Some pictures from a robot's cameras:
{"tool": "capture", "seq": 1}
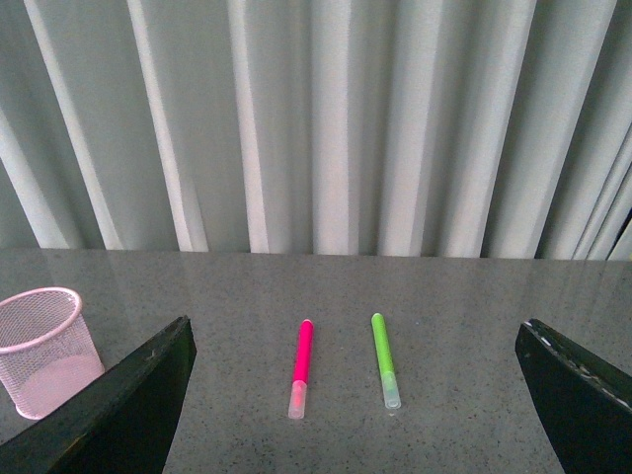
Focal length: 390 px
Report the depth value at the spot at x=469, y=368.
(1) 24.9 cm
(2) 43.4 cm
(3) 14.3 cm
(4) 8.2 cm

(2)

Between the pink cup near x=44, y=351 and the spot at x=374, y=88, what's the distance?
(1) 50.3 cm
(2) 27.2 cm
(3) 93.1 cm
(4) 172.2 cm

(1)

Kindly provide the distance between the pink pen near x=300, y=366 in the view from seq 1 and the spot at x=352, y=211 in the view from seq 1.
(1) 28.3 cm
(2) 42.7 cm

(1)

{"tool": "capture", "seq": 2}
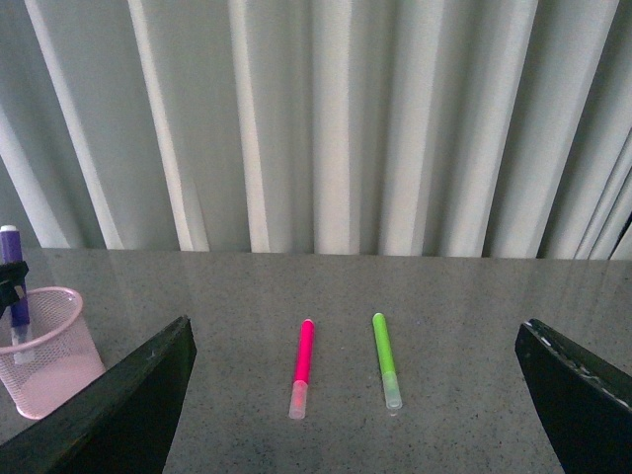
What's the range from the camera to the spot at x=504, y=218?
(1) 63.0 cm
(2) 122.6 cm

(1)

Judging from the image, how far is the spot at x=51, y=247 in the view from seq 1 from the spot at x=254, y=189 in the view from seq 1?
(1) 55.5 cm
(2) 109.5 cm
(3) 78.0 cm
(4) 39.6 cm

(4)

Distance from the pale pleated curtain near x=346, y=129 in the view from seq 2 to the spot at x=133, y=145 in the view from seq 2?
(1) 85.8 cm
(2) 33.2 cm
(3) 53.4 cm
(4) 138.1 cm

(2)

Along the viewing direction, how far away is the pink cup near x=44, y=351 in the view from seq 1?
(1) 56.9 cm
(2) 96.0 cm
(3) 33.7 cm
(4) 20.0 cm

(3)

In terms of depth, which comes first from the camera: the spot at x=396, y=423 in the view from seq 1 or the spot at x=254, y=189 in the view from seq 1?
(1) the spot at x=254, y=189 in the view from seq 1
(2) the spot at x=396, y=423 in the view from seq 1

(2)

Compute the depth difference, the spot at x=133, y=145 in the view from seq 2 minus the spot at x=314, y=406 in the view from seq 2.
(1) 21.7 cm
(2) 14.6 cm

(1)

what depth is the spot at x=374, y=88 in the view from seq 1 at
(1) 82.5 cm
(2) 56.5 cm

(2)

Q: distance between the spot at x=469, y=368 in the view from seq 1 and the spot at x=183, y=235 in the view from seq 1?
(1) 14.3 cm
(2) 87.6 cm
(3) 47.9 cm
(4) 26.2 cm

(3)

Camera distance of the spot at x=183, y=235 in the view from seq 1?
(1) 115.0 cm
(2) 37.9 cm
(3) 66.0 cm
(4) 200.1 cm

(3)

